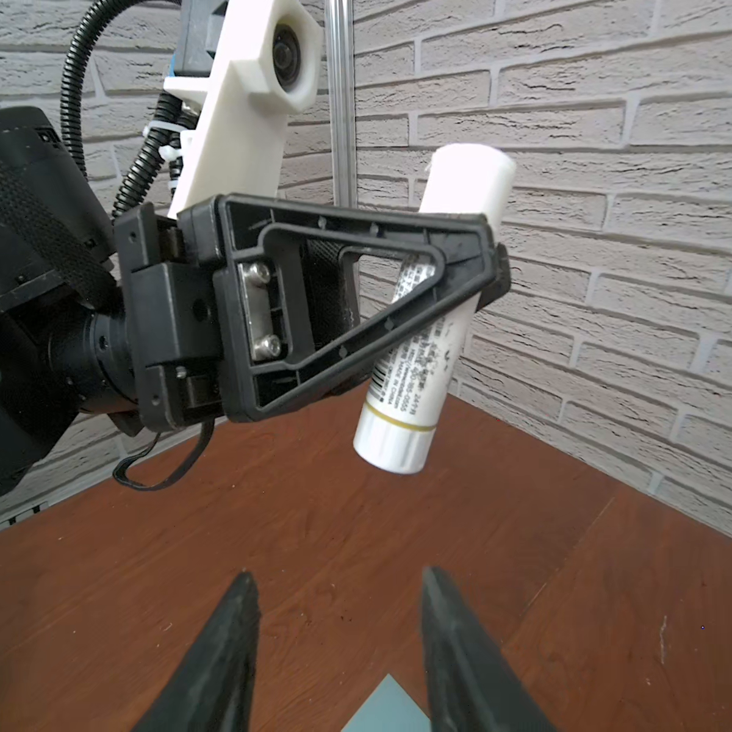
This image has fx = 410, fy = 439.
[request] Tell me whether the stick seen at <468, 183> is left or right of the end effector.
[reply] Right for the stick seen at <468, 183>.
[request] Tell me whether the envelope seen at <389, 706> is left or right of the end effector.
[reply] Right for the envelope seen at <389, 706>.
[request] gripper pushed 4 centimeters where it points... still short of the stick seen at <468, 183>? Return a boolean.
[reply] true
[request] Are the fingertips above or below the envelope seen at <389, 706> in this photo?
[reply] The fingertips appear above the envelope seen at <389, 706> in the photo.
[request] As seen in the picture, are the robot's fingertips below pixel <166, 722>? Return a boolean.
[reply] False.
